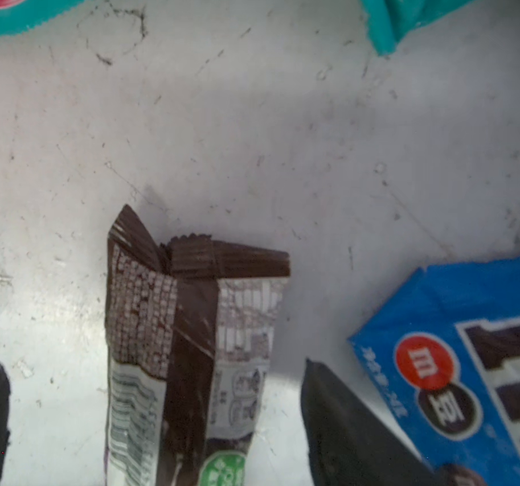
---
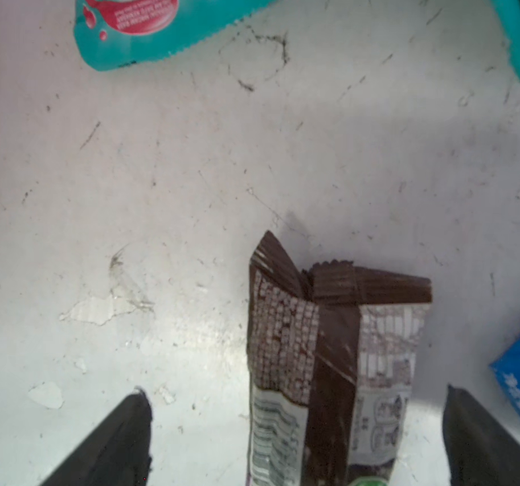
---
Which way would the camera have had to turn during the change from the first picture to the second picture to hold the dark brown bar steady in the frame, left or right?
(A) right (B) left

A

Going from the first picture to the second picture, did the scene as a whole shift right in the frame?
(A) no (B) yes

B

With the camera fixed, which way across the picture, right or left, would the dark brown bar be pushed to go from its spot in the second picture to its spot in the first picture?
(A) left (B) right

A

